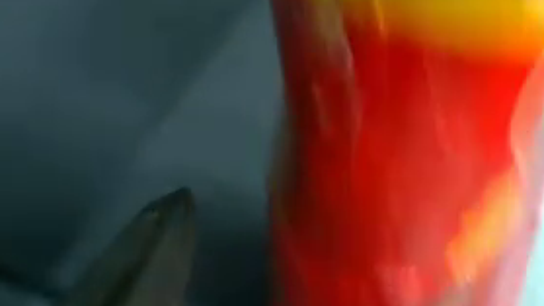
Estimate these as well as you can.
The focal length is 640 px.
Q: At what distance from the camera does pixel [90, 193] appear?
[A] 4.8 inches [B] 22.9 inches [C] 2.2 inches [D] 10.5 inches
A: D
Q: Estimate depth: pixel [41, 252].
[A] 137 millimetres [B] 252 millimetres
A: B
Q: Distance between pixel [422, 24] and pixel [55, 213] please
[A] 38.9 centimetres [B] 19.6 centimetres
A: B
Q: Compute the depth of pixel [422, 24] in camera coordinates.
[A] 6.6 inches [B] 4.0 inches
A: B
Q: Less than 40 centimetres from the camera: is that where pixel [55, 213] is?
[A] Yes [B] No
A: A
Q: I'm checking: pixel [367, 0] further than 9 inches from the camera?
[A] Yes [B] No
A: B
